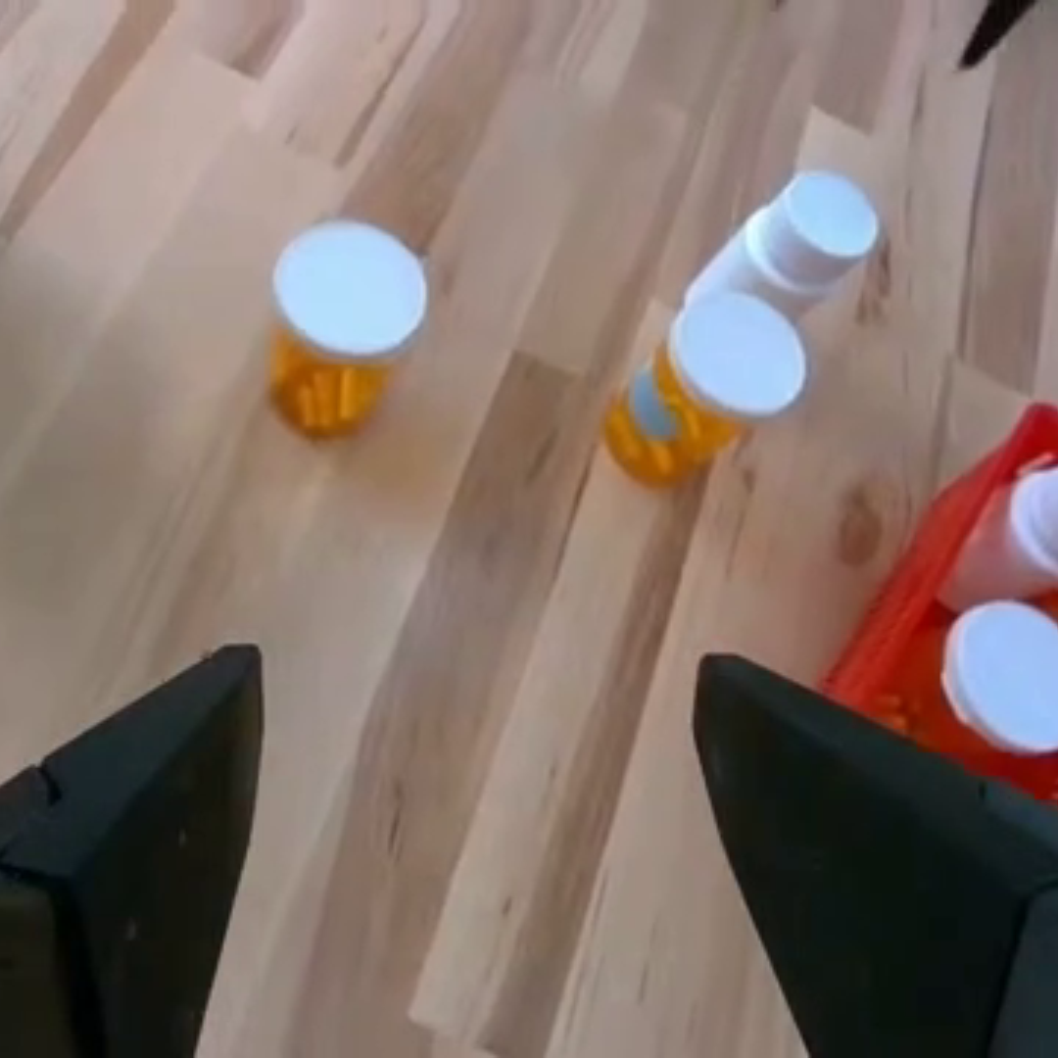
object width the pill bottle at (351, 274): 0.040 meters
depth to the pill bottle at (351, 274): 0.280 meters
